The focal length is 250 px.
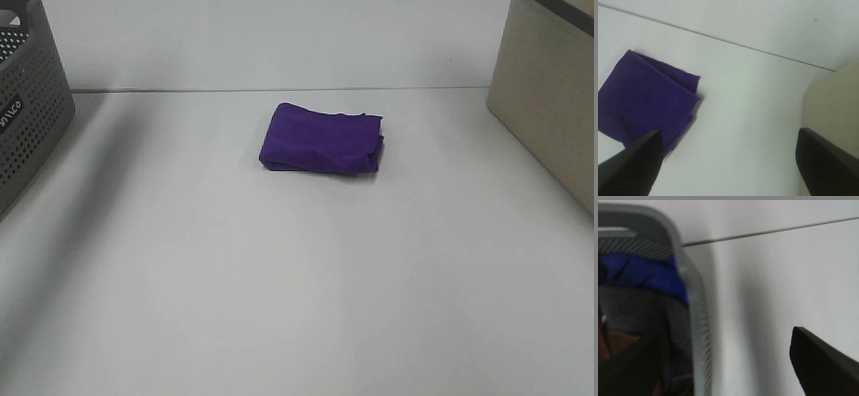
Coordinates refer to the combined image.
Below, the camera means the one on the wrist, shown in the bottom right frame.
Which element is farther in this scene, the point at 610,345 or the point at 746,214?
the point at 746,214

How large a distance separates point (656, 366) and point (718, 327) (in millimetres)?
290

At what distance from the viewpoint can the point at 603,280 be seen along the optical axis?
0.349 meters

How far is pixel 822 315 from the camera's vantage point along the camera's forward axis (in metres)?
0.399

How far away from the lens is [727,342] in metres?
0.398

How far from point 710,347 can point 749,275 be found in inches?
5.27

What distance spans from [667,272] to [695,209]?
135 millimetres

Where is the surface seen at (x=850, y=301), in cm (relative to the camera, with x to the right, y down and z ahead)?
(19.3, 0.3, 40.1)

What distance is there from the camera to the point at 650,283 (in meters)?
0.369

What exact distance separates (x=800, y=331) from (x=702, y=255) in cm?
33.0

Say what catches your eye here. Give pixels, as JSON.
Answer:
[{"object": "grey perforated basket", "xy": [693, 306]}]

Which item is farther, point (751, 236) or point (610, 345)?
point (751, 236)

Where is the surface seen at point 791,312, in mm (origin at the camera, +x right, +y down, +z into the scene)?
(98, 21, 402)

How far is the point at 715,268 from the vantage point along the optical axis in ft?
1.376

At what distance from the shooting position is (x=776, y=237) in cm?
42.3

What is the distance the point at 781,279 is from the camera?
1.351ft

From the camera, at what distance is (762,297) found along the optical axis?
40.8cm
